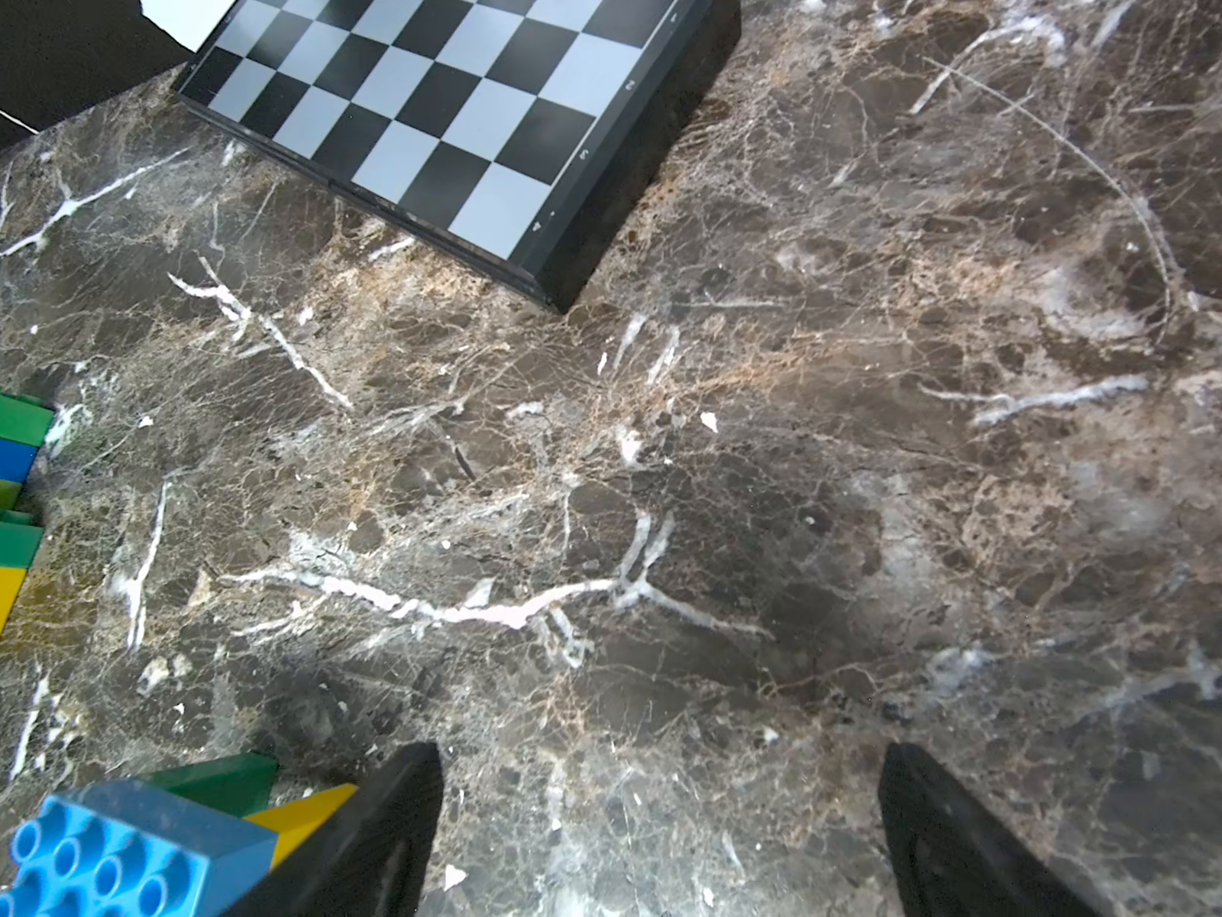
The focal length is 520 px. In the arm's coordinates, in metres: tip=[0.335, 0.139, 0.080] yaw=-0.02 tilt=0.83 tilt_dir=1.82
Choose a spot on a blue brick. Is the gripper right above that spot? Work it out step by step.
Blue brick: pixel (121, 851)
Going straight down, the gripper lands at: (721, 722)
Error right in the image ≈ -0.145 m
Error up in the image ≈ -0.027 m
Image right, in the arm's axes = (cos(yaw), sin(yaw)) = (cos(-0.02), sin(-0.02)) = (1.000, -0.020)
Image up, in the arm's axes = (-sin(yaw), cos(yaw)) = (0.020, 1.000)
Move = error right · image right + error up · image up = -0.145 · (1.000, -0.020) + (-0.027) · (0.020, 1.000) = (-0.146, -0.024) m
New position = tip + move = (0.335, 0.139) + (-0.146, -0.024) = (0.189, 0.115) m
Distance to move = √((-0.146)² + (-0.024)²) = 0.148 m
Lined up (within 0.02 m)? 0.148 ≥ 0.02, so no
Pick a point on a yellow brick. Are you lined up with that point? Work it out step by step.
Yellow brick: pixel (294, 819)
Going straight down, the gripper lands at: (721, 722)
Error right in the image ≈ -0.134 m
Error up in the image ≈ -0.029 m
Image right, in the arm's axes = (cos(yaw), sin(yaw)) = (cos(-0.02), sin(-0.02)) = (1.000, -0.020)
Image up, in the arm's axes = (-sin(yaw), cos(yaw)) = (0.020, 1.000)
Move = error right · image right + error up · image up = -0.134 · (1.000, -0.020) + (-0.029) · (0.020, 1.000) = (-0.135, -0.026) m
New position = tip + move = (0.335, 0.139) + (-0.135, -0.026) = (0.200, 0.113) m
Distance to move = √((-0.135)² + (-0.026)²) = 0.137 m
Lined up (within 0.02 m)? 0.137 ≥ 0.02, so no
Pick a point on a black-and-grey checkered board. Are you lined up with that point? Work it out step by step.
Black-and-grey checkered board: pixel (442, 103)
Going straight down, the gripper lands at: (721, 722)
Error right in the image ≈ -0.107 m
Error up in the image ≈ 0.229 m
Image right, in the arm's axes = (cos(yaw), sin(yaw)) = (cos(-0.02), sin(-0.02)) = (1.000, -0.020)
Image up, in the arm's axes = (-sin(yaw), cos(yaw)) = (0.020, 1.000)
Move = error right · image right + error up · image up = -0.107 · (1.000, -0.020) + 0.229 · (0.020, 1.000) = (-0.102, 0.231) m
New position = tip + move = (0.335, 0.139) + (-0.102, 0.231) = (0.233, 0.370) m
Distance to move = √((-0.102)² + 0.231²) = 0.253 m
Lined up (within 0.02 m)? 0.253 ≥ 0.02, so no
